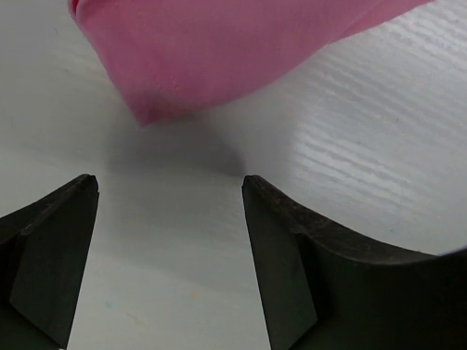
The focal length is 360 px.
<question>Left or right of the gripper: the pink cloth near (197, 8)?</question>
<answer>right</answer>
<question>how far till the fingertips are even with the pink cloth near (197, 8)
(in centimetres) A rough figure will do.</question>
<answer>3</answer>
